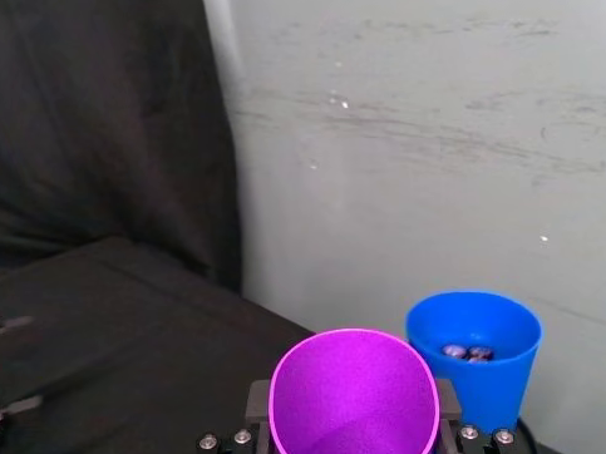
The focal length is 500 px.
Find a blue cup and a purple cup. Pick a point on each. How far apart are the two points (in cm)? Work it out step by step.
Blue cup: at (468, 320), depth ~ 26.5 cm
Purple cup: at (354, 398), depth ~ 17.4 cm
Difference across the image ~ 7.0 cm
Depth difference = 26.5 - 17.4 = 9.1 cm
Straight-line distance = sqrt(difference across the image**2 + depth difference**2) = sqrt(7.0**2 + 9.1**2) = 11.5 cm
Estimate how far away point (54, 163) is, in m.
0.716
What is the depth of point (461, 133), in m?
0.632
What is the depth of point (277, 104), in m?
0.875
